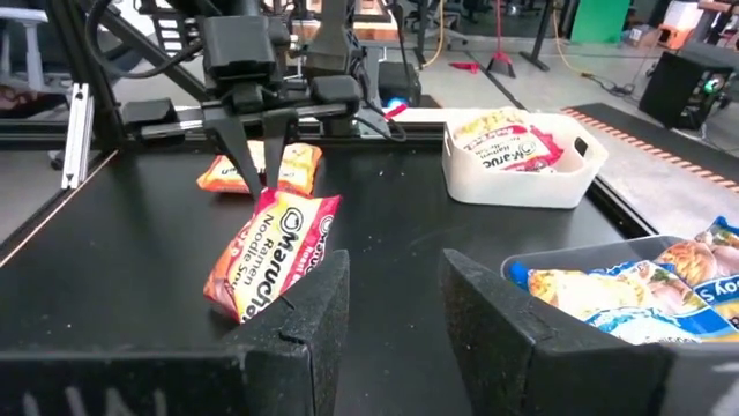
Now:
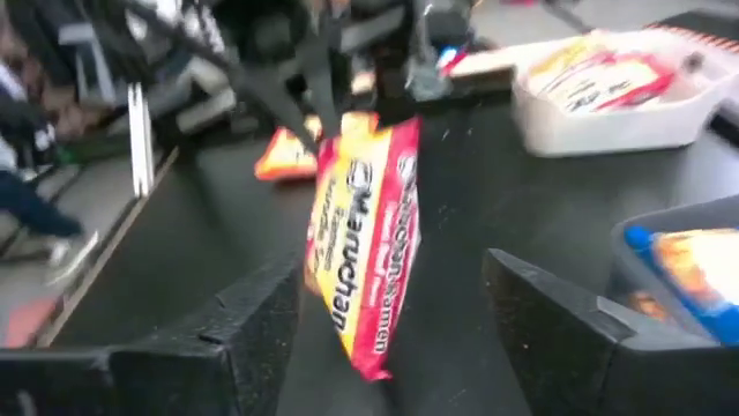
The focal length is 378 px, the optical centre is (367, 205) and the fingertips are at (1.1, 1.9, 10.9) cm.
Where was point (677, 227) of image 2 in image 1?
[545, 266]
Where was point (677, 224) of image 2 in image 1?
[545, 264]
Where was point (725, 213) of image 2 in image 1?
[585, 260]
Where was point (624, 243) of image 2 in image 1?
[508, 275]
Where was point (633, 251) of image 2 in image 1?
[515, 282]
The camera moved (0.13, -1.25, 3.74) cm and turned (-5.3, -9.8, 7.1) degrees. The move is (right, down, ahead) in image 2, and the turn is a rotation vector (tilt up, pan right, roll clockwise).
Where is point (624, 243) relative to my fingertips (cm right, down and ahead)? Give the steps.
In image 1: (508, 275)
Lens distortion: small
With the camera's turn undone = (508, 275) rotated by (5.3, 9.8, -7.1) degrees = (591, 220)
Parallax in x = 591 - 624 = -33 px
Pixels from centre = 591 - 367 = 224 px
Depth = (focal length * move right - pixels from centre * move ahead) / parallax = (378 * 0.13 - 224 * 3.74) / (-33) = (49.14 - 837.76) / (-33) = -788.62 / (-33) = 23.9 cm
Right of the camera: about 16.5 cm
Down from the camera: about 2.4 cm
Offset = (right, down, depth) - fingertips = (16.5, 2.4, 23.9) - (1.1, 1.9, 10.9) = (15.4, 0.5, 13.0) cm
Between the fingers? no
